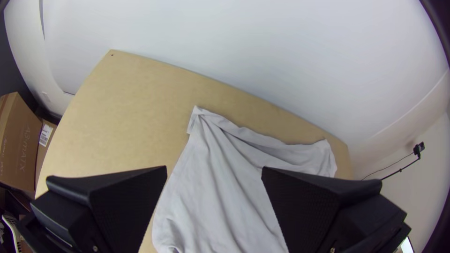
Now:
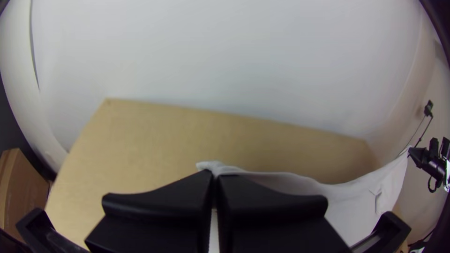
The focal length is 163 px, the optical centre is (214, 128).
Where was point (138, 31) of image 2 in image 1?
out of view
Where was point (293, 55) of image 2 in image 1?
[300, 48]
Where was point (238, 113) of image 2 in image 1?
[233, 84]
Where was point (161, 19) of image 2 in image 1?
out of view
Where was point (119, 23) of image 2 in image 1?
out of view
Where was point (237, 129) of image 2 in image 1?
[227, 100]
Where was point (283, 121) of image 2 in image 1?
[274, 102]
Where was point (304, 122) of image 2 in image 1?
[293, 109]
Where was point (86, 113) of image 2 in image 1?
[89, 60]
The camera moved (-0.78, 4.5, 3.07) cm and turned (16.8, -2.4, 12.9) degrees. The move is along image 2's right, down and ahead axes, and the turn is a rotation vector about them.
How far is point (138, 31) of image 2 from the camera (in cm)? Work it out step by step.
Match in image 1: out of view, so can't triangulate
Estimated depth: about 31.3 cm
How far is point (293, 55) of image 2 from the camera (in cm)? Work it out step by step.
Match in image 1: (300, 48)
Lens distortion: too large to triangulate
Estimated depth: about 38.0 cm
